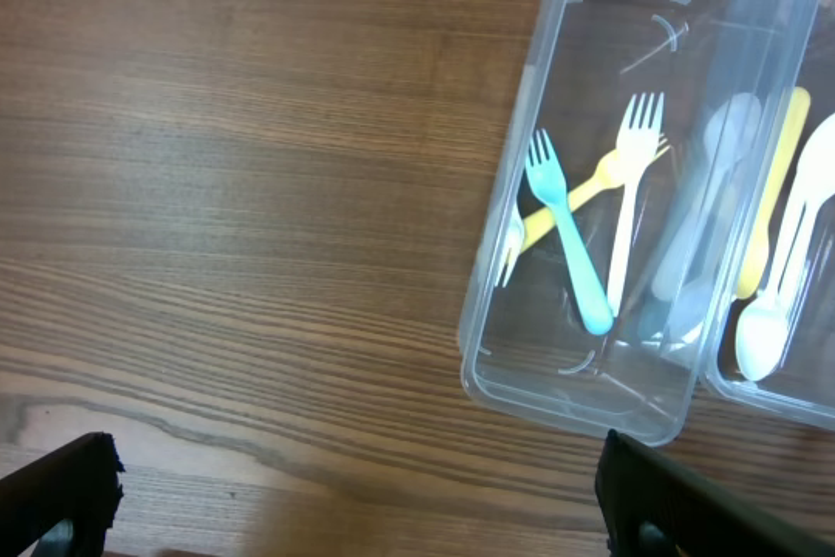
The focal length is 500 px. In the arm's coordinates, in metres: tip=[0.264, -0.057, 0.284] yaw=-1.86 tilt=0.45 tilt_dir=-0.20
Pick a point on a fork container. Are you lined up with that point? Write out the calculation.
Fork container: pixel (503, 331)
Going straight down, the gripper lands at: (377, 321)
Gap right in the image ≈ 0.097 m
Gap up in the image ≈ -0.008 m
Image right, in the arm's axes = (cos(yaw), sin(yaw)) = (cos(-1.86), sin(-1.86)) = (-0.285, -0.958)
Image up, in the arm's axes = (-sin(yaw), cos(yaw)) = (0.958, -0.285)
Move = gap right × image right + gap up × image up = 0.097 × (-0.285, -0.958) + (-0.008) × (0.958, -0.285) = (-0.035, -0.091) m
New position = tip + move = (0.264, -0.057) + (-0.035, -0.091) = (0.229, -0.148) m
Length of the move = √((-0.035)² + (-0.091)²) = 0.097 m
Lined up (within 0.02 m)? 0.097 ≥ 0.02, so no
